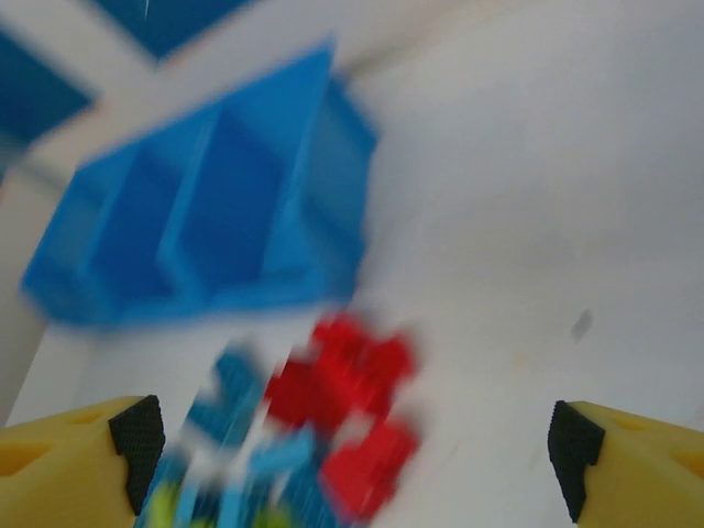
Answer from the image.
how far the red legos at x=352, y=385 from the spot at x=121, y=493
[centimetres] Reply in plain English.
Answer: approx 24.6 cm
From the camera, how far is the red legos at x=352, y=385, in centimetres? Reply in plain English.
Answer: Roughly 31.7 cm from the viewpoint.
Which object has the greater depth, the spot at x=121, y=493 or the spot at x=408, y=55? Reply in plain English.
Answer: The spot at x=408, y=55 lies farther out.
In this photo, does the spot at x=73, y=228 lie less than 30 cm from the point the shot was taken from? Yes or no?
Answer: No.
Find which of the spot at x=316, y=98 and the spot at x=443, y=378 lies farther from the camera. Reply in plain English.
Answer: The spot at x=316, y=98 is more distant.
